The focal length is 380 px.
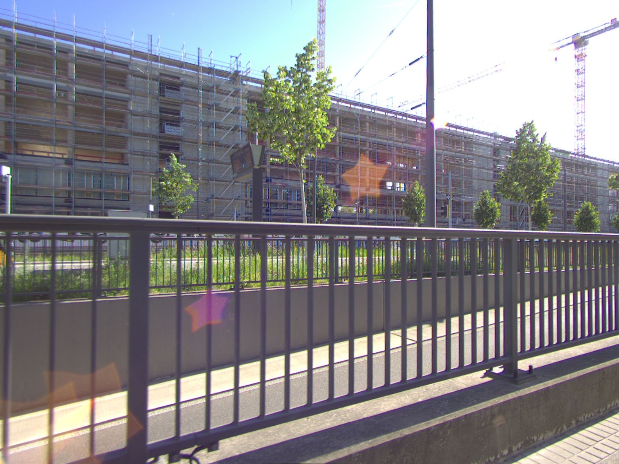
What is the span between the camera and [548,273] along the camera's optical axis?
9.76ft

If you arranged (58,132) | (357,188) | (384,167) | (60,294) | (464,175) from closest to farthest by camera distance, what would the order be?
(60,294) → (58,132) → (357,188) → (384,167) → (464,175)

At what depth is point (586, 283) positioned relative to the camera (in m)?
3.29

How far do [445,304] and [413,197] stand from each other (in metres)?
23.3

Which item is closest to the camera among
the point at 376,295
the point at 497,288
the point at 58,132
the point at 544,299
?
the point at 497,288

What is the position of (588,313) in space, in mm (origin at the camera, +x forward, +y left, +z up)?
(3370, -2444, -690)

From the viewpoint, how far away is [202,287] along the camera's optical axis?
7.72m

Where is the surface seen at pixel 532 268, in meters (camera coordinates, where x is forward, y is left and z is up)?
(2.78, -1.61, -0.25)

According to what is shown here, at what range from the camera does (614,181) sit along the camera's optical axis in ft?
68.8

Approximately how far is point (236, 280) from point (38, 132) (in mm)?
42911

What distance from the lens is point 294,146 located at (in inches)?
386

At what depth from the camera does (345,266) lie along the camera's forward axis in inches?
77.6

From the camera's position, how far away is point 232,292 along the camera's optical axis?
7450 millimetres

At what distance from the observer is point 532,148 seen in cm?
1512

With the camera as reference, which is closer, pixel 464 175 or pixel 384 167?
pixel 384 167

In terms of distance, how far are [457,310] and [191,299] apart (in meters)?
7.56

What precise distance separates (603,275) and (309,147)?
7.05m

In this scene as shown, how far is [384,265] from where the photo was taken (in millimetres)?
2126

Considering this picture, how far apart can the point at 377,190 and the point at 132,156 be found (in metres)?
32.6

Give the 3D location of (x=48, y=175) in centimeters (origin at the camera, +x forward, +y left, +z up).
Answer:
(3663, 2533, 524)

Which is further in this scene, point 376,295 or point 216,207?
point 216,207

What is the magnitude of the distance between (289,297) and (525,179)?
11485mm
